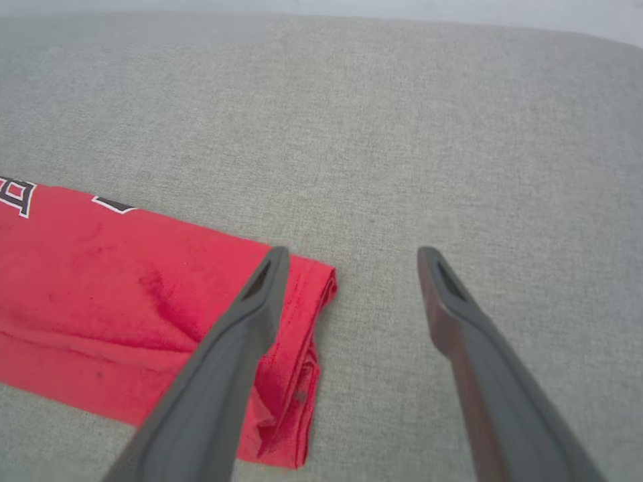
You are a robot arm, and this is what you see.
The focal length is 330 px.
### Length of the straight line joining the spot at pixel (445, 408) and the red hem at (298, 375)?
I get 0.083 metres.

### Length of the straight line joining the spot at pixel (314, 102) and the spot at pixel (316, 231)?
I get 0.125 metres.

### Length of the straight line joining the spot at pixel (328, 333) and the spot at pixel (351, 205)?
I get 0.089 metres.

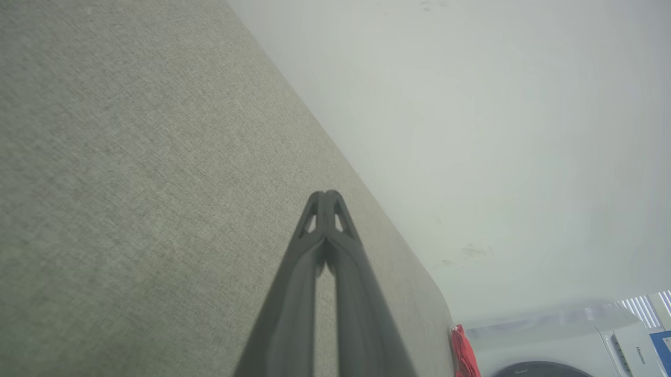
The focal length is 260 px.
### Length of the straight line joining the spot at pixel (434, 128) and the garment at (464, 354)?
I get 0.506 metres.

### Length of the straight line joining the spot at pixel (367, 221) and the spot at pixel (601, 19)?
I get 0.597 metres.

### Length of the straight line joining the spot at pixel (60, 185) and the spot at pixel (453, 190)?
I get 0.768 metres.

